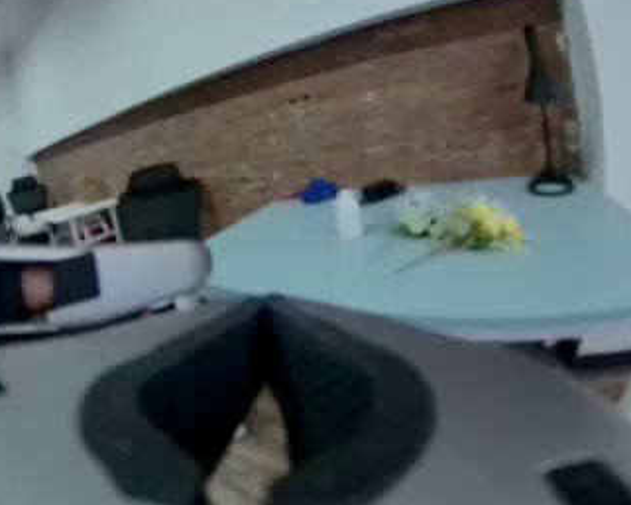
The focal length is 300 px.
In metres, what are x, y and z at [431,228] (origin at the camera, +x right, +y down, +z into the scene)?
(0.277, -0.046, 0.710)

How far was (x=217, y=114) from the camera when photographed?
1.421 metres

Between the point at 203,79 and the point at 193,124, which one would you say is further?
the point at 193,124

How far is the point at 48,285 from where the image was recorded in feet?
0.289

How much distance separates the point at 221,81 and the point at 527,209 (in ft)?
4.789

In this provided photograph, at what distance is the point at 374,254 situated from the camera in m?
0.727

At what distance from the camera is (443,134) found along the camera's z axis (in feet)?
3.454

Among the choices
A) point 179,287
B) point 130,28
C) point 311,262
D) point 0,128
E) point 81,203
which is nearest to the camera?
point 179,287

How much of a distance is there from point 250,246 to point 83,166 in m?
2.691

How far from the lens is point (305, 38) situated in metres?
0.945

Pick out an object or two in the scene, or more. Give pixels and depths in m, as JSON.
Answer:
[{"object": "vase", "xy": [346, 215], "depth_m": 0.795}]

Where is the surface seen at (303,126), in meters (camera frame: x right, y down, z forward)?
(-0.043, -0.564, 1.258)

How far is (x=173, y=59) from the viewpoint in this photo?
1.230m

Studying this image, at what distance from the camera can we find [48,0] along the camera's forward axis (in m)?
1.520

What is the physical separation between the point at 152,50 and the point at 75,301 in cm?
184.9

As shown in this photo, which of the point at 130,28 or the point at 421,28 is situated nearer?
the point at 421,28

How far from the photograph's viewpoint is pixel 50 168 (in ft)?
9.401

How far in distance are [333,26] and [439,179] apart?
0.732 m
